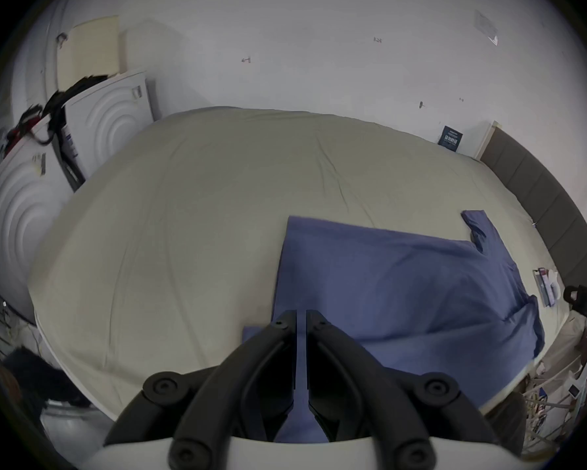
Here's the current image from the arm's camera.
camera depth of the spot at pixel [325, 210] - 33 cm.
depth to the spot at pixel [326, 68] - 67 cm.
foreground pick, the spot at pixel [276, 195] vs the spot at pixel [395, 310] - The spot at pixel [395, 310].
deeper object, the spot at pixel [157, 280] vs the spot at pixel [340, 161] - The spot at pixel [340, 161].
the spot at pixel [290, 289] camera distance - 23 cm.
